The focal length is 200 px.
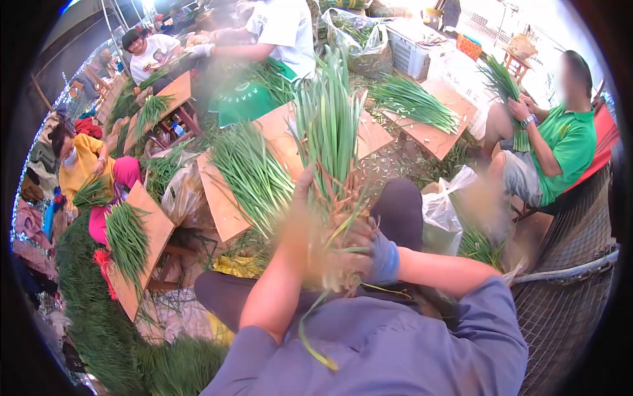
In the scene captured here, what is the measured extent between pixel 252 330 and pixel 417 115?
0.999 m

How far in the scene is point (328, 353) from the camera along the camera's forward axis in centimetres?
21.1

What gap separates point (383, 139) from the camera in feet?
2.179

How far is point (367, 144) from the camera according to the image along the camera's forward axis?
0.664m

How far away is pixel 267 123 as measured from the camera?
0.746 metres

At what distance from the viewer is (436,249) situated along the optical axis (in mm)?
582

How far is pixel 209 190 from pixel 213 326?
30.54 inches

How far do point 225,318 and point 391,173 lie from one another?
1.024 m

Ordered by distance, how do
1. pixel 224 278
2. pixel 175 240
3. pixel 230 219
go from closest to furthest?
pixel 224 278 → pixel 230 219 → pixel 175 240

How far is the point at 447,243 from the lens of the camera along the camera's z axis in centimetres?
58.9

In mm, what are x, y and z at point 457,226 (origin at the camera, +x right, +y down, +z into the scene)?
(419, 103, 495)

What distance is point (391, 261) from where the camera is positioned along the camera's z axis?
0.306m

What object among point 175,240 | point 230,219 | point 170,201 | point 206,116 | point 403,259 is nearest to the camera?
point 403,259

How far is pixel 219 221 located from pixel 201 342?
813 millimetres

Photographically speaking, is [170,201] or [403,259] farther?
[170,201]

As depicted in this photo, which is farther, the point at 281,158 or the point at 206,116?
the point at 206,116

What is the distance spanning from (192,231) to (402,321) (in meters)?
1.140

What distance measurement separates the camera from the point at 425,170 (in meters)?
1.015

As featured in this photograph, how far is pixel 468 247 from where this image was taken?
598mm

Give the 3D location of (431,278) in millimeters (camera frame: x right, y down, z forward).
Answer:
(212, 160, 308)

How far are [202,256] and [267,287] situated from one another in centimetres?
88.5

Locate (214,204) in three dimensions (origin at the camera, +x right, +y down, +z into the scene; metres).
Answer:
(-0.355, 0.042, 0.638)
